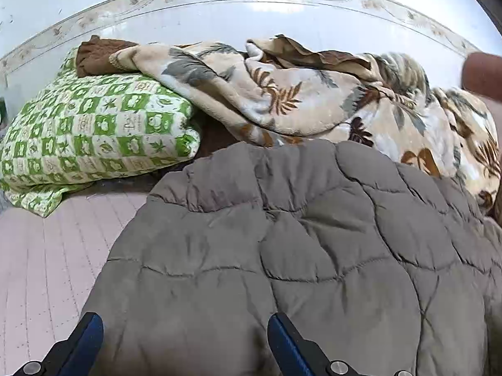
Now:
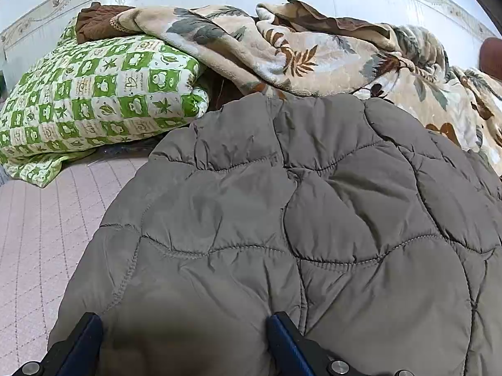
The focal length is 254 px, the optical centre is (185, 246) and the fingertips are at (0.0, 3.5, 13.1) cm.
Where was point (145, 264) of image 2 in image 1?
[145, 288]
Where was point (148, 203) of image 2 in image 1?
[147, 240]
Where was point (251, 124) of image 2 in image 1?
[236, 170]
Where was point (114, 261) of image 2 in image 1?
[120, 287]
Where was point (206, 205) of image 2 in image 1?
[195, 238]
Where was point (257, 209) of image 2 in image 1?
[237, 240]
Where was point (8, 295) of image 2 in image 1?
[18, 318]
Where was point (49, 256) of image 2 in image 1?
[56, 283]
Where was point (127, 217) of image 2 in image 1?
[130, 253]
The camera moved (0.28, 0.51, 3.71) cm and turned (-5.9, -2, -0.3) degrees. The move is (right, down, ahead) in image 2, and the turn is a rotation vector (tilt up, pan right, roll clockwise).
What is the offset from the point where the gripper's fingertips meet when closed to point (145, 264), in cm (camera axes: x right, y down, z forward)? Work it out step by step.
Same point in image 1: (145, 288)
Lens distortion: small
With the camera's turn undone = (145, 288) rotated by (5.9, 2, 0.3) degrees = (154, 261)
Shift in x = 154 - 145 = 9 px, too small to triangulate
Estimated depth ~ 13.8 cm
Right of the camera = (x - centre x) * depth / focal length = (145 - 185) * 13.8 / 254 = -2.2 cm
Down from the camera = (y - centre y) * depth / focal length = (264 - 246) * 13.8 / 254 = 1.0 cm
Offset = (right, down, depth) - fingertips = (-2.2, 1.0, 13.8) - (0.0, 3.5, 13.1) = (-2.2, -2.5, 0.7) cm
Between the fingers? no
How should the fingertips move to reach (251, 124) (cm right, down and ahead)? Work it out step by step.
Same point in image 1: (236, 170)
Lens distortion: too large to triangulate
Estimated depth ~ 19.3 cm
Right of the camera ~ 5.5 cm
Down from the camera ~ -10.3 cm
Offset = (right, down, depth) - fingertips = (5.5, -10.3, 19.3) - (0.0, 3.5, 13.1) = (5.5, -13.8, 6.2) cm
Between the fingers? no
